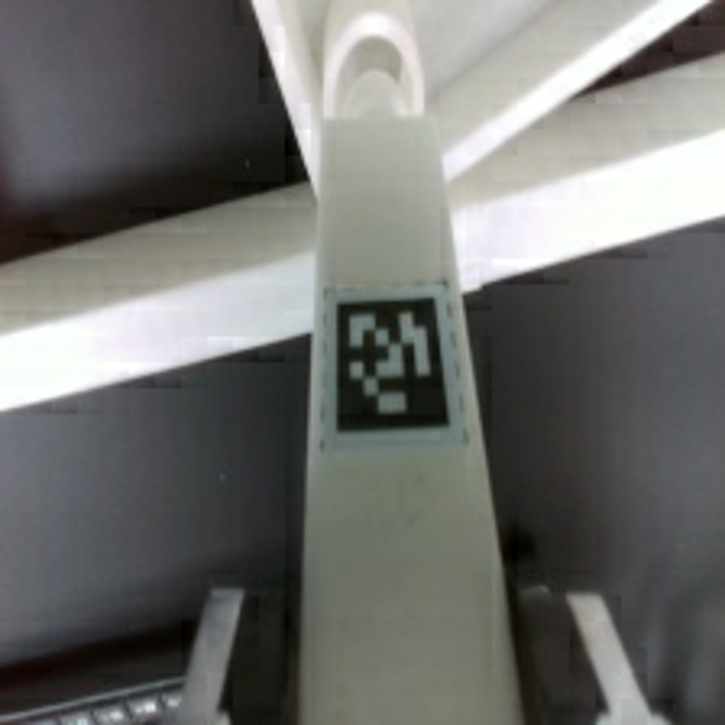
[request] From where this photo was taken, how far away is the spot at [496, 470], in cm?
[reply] Approximately 27.9 cm
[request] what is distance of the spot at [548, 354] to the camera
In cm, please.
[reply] Approximately 24.9 cm
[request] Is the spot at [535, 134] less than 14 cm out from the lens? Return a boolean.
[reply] False
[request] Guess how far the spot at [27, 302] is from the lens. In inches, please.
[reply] Approximately 7.8 in
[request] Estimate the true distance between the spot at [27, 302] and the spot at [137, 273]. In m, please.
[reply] Approximately 0.044 m
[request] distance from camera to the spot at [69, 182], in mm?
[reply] Approximately 204 mm
